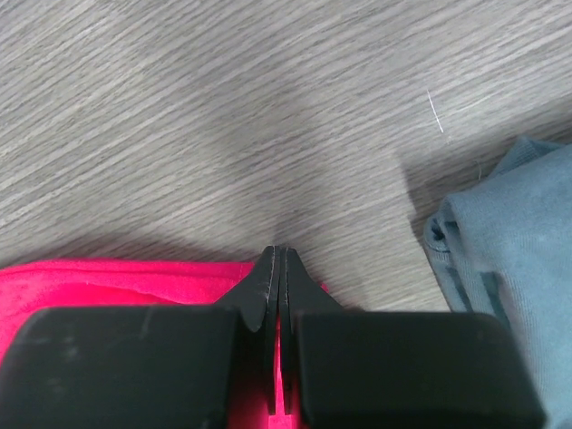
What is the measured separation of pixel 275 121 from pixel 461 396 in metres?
0.122

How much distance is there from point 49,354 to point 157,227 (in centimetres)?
13.2

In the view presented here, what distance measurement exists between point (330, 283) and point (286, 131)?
0.067 metres

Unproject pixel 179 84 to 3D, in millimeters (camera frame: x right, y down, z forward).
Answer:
(-42, -51, 140)

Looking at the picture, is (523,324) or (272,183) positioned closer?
(523,324)

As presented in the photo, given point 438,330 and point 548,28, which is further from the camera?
point 548,28

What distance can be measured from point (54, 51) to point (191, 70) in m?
0.058

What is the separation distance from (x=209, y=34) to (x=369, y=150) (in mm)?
75

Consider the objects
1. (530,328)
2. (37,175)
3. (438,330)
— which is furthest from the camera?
(37,175)

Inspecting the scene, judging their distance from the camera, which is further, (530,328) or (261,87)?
(261,87)

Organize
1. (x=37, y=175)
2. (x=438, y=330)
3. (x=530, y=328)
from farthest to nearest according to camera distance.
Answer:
1. (x=37, y=175)
2. (x=530, y=328)
3. (x=438, y=330)

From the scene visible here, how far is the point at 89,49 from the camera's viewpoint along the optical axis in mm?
141

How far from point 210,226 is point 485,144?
0.374 feet

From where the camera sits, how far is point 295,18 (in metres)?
0.127

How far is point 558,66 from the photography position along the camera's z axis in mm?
120

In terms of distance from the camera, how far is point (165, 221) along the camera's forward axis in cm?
15.8

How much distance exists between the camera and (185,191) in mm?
152

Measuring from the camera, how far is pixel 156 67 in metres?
0.139

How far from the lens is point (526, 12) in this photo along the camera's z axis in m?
0.117

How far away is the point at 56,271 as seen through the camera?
157 mm

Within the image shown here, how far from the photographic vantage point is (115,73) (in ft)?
0.466

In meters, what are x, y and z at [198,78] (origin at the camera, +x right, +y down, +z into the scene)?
(-0.034, -0.053, 0.138)

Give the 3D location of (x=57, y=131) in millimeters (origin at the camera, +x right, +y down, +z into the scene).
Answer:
(-99, -36, 152)
